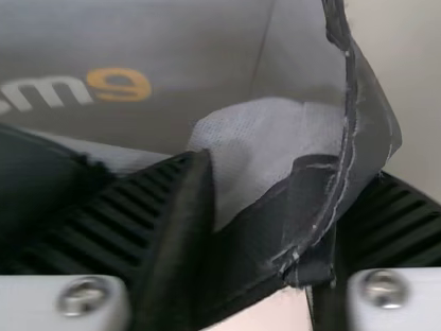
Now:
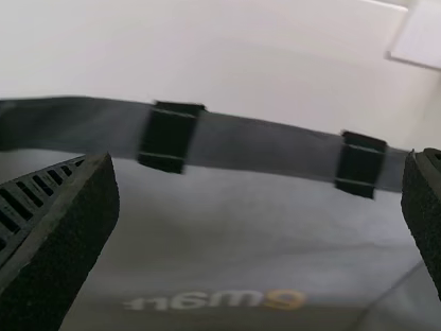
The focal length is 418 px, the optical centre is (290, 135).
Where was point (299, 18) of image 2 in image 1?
out of view
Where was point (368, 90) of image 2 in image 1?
out of view
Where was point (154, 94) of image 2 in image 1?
out of view
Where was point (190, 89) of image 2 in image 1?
out of view
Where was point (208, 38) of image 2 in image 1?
out of view
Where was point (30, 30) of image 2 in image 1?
out of view
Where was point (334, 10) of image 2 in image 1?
out of view
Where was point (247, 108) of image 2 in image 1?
out of view
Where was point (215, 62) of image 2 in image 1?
out of view
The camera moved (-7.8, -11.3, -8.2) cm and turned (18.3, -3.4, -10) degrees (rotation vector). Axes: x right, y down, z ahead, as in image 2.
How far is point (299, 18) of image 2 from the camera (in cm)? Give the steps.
In image 1: out of view, so can't triangulate
Estimated depth ≈ 37.9 cm
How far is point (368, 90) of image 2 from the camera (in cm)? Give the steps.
In image 1: out of view, so can't triangulate
Estimated depth ≈ 44.0 cm
